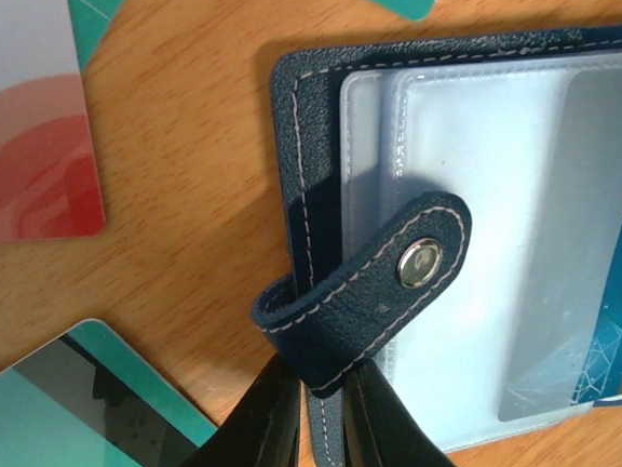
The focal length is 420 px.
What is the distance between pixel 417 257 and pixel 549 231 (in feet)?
0.108

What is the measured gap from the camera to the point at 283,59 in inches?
2.64

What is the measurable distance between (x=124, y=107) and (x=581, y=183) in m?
0.085

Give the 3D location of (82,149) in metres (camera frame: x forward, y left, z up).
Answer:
(0.070, 0.038, 0.014)

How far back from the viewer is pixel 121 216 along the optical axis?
0.076 metres

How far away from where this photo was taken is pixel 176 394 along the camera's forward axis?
93 mm

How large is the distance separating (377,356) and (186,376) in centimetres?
4.2

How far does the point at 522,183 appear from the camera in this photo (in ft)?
0.256

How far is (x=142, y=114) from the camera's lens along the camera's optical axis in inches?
2.75

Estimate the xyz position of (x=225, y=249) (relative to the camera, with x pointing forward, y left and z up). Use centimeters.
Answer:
(8.3, 1.7, -0.3)

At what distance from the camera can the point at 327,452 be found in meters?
0.107

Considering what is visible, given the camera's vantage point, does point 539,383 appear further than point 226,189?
Yes

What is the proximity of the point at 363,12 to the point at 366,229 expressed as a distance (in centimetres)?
3.7

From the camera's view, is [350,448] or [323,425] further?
[323,425]

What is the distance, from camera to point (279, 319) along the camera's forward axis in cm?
7.0

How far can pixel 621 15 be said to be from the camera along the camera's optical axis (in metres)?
0.080

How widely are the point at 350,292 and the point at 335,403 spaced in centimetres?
4.3

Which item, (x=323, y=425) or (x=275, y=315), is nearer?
(x=275, y=315)

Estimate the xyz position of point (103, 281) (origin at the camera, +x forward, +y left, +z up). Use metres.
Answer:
(0.081, 0.039, -0.009)

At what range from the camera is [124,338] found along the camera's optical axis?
0.284 feet

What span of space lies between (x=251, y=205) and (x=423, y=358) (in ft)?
0.164
